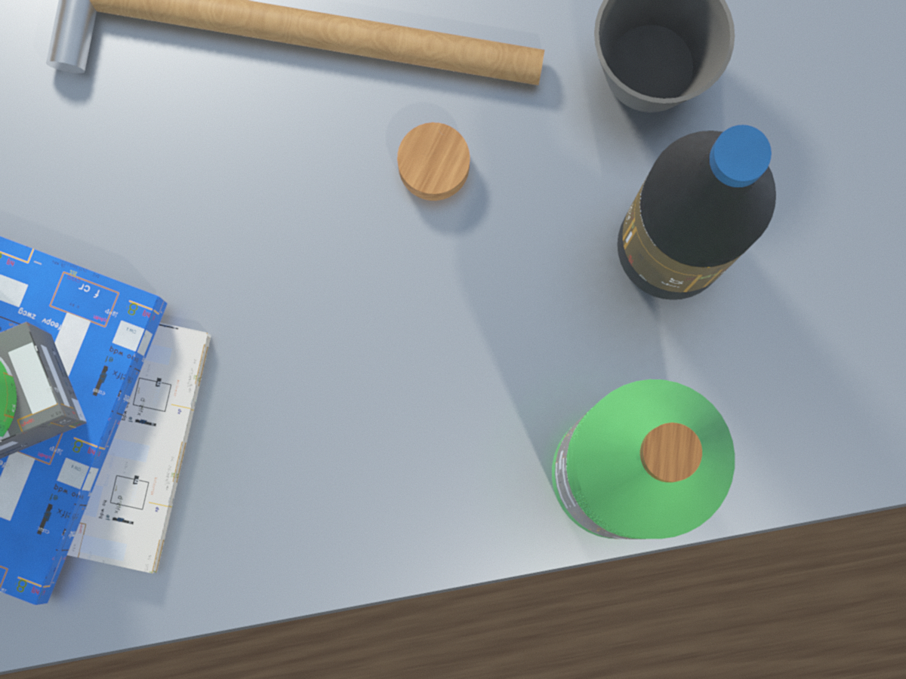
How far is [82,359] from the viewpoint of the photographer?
1188mm

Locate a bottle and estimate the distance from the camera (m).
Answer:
(645, 462), 0.925 m

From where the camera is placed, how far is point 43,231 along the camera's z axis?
49.26 inches

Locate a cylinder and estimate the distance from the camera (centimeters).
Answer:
(433, 161), 123.2 centimeters

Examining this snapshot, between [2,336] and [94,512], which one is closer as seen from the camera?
[2,336]

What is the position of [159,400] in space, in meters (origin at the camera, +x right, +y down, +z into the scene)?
(-0.196, 0.041, 1.221)

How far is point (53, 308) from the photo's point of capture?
3.909 feet

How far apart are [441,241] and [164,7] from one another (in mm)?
247

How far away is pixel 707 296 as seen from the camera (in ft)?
4.09

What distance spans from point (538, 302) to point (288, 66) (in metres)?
0.24

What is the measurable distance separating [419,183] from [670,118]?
0.596ft

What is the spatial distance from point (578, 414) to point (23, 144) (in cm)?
42.5

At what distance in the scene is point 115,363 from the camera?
118.8 centimetres

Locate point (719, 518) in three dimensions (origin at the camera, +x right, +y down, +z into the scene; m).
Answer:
(0.180, 0.121, 1.231)

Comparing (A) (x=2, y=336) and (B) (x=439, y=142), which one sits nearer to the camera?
(A) (x=2, y=336)

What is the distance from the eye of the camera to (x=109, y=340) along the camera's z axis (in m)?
1.19

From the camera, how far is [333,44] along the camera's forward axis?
1245 millimetres

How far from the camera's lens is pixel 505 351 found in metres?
1.24

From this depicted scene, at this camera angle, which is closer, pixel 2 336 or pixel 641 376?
pixel 2 336
